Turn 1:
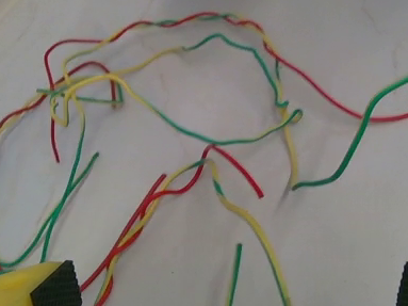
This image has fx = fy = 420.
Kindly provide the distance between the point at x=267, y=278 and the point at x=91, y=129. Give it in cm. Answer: ~19.5 cm
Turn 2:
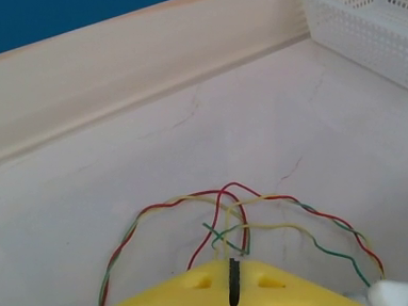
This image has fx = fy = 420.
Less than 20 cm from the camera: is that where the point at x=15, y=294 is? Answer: No.
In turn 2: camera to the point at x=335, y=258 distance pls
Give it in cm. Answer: Depth: 40.8 cm.
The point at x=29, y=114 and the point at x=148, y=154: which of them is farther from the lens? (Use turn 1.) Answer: That's the point at x=29, y=114.
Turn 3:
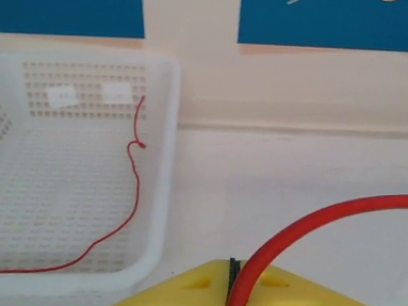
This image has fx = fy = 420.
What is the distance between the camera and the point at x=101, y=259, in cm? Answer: Approximately 44.3 cm.
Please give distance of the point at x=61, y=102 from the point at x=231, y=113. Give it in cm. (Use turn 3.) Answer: 24.4 cm or so.
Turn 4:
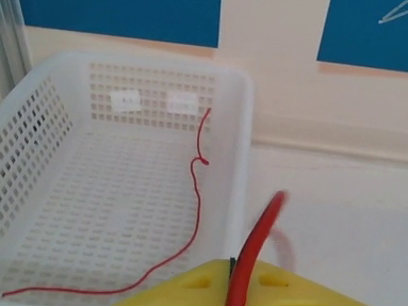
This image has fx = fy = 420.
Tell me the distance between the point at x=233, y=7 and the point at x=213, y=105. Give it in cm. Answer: 12.8 cm or so.
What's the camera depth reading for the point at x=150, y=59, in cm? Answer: Approximately 53.1 cm.
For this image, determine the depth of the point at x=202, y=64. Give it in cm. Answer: I'd say 52.6 cm.
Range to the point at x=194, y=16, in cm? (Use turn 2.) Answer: Looks like 61.0 cm.
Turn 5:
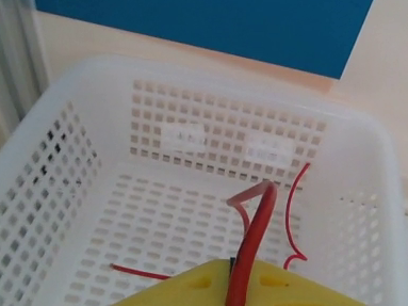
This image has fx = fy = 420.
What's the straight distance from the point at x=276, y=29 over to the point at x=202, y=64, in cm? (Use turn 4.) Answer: Roughly 10.2 cm.
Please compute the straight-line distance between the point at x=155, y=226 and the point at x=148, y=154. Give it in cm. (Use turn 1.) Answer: That's roughly 5.8 cm.
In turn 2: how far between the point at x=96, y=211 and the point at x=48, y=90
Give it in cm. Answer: 18.8 cm or so.
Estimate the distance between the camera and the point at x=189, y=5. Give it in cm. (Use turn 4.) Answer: It's 48.5 cm away.
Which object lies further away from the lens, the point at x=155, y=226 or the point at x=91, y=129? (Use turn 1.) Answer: It's the point at x=91, y=129.
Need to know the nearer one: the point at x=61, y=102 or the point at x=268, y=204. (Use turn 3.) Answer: the point at x=268, y=204
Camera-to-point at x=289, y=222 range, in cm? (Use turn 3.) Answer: Close to 49.1 cm.
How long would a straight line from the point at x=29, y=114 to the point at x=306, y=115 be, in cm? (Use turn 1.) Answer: 26.0 cm or so.
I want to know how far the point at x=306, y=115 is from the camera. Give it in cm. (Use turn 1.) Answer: It's roughly 26.6 cm from the lens.
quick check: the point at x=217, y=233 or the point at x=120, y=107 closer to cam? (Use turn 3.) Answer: Going with the point at x=217, y=233.
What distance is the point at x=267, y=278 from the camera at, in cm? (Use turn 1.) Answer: Its depth is about 22.4 cm.
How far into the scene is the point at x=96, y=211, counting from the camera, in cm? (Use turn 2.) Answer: Close to 47.8 cm.
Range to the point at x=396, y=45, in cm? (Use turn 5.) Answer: 28.2 cm.
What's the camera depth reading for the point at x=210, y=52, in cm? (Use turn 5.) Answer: Somewhere near 32.9 cm.
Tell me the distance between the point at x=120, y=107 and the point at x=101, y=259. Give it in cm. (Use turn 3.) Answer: It comes to 23.0 cm.
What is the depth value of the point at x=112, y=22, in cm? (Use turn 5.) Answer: Roughly 33.0 cm.
